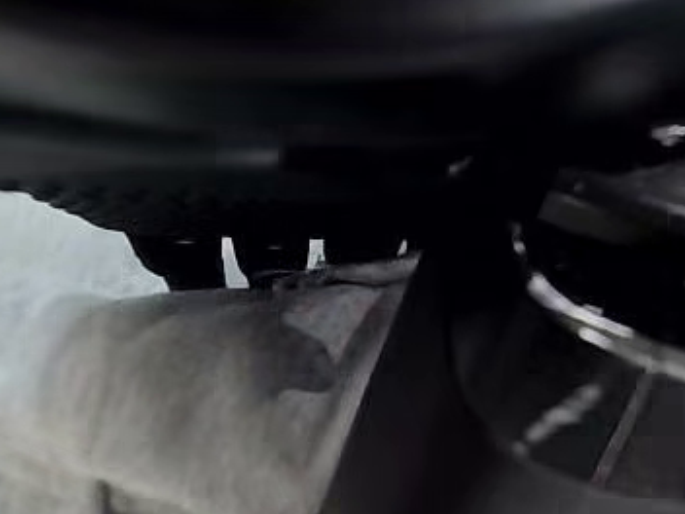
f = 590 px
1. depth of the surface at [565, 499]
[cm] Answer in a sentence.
Relative to the camera, the surface at [565, 499] sits at a depth of 6.5 cm.
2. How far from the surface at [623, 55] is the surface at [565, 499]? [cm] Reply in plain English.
Straight-line distance, the surface at [565, 499] to the surface at [623, 55]: 4.8 cm.
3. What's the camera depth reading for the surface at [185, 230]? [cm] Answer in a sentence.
The surface at [185, 230] appears at a camera distance of 9.3 cm.
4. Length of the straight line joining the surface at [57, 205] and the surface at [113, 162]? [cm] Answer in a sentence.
Taking depth into account, the surface at [57, 205] and the surface at [113, 162] are 1.8 cm apart.
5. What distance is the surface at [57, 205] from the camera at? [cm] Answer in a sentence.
The distance between the camera and the surface at [57, 205] comes out to 8.2 cm.
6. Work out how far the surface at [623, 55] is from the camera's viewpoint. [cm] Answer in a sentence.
The depth of the surface at [623, 55] is 6.1 cm.
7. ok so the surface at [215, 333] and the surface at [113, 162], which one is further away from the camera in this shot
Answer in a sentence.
Between the surface at [215, 333] and the surface at [113, 162], the more distant from the lens is the surface at [215, 333].
